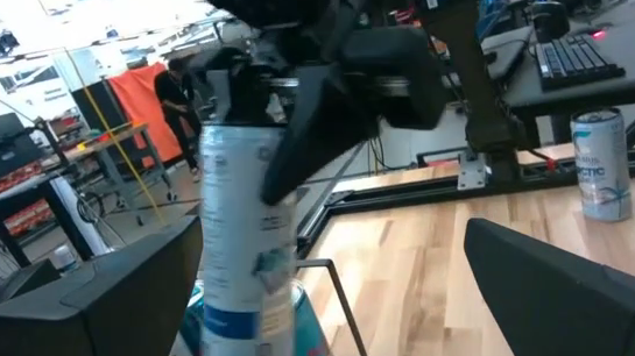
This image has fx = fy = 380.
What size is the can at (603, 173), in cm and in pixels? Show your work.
True size ≈ 16.2 cm
Edge pixels: (595, 109), (609, 221)
Apparent size = √((609 - 595)² + (221 - 109)²) = 113 px
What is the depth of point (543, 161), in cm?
71.7
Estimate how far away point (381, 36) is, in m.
0.19
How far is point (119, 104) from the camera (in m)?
4.68
